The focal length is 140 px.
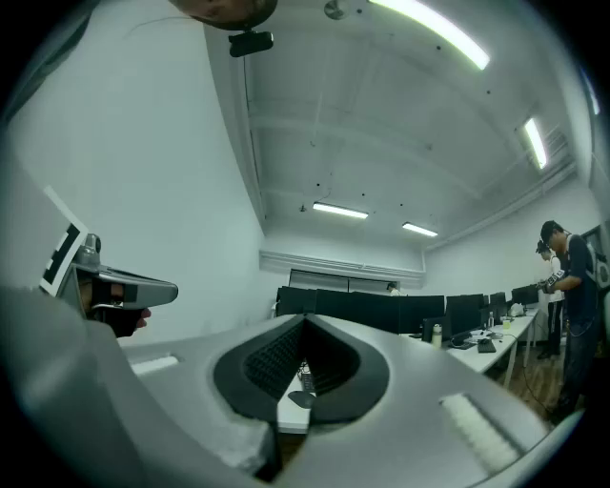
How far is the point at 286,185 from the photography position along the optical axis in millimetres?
3217

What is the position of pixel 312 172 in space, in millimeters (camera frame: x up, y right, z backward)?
(1482, 154, -2791)

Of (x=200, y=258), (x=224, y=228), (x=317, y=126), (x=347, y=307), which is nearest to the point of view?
(x=347, y=307)

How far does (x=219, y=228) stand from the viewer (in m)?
1.50

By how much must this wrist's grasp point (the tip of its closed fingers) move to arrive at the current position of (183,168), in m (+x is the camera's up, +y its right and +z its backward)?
(0.588, -0.852, -0.664)

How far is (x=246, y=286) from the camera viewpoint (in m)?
2.83

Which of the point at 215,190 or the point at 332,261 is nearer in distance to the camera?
the point at 215,190

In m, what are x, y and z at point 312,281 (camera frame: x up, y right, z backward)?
(-1.091, 0.213, -4.033)

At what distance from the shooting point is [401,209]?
325.1 centimetres

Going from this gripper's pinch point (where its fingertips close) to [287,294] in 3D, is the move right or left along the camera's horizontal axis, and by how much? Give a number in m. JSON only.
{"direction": "left", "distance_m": 0.126}

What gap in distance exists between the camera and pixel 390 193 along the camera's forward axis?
292.1 centimetres

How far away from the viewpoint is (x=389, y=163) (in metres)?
2.26

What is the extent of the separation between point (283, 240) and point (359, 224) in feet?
7.53

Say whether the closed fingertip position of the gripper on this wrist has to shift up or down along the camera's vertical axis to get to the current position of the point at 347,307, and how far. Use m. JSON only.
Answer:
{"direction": "down", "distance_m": 0.306}

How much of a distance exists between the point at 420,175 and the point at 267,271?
4.32 m

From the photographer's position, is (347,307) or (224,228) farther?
(224,228)

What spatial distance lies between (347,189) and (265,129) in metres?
2.06

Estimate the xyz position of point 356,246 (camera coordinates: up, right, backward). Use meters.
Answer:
(-0.083, 1.556, -4.140)

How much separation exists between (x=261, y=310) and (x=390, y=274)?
382.0cm

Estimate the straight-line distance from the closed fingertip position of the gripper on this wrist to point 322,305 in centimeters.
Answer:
71.0

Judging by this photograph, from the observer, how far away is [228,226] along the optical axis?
67.30 inches

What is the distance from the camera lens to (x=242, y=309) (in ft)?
8.79

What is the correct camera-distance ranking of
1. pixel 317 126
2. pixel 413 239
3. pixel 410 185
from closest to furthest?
pixel 317 126 < pixel 410 185 < pixel 413 239

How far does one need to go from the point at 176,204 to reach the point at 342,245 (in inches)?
153.06

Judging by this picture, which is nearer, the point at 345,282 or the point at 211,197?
the point at 211,197

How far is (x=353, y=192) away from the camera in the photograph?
3.10m

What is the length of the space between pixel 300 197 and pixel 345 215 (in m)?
1.38
